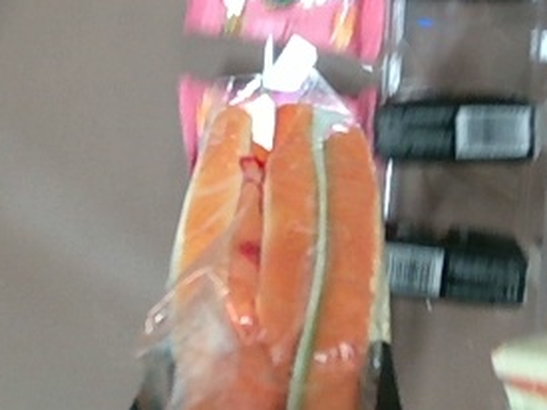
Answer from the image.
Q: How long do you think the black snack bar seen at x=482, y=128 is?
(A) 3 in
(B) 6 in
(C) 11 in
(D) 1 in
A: A
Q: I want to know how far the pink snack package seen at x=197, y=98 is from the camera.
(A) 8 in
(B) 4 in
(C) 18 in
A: C
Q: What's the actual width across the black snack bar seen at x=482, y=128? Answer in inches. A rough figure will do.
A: 1 in
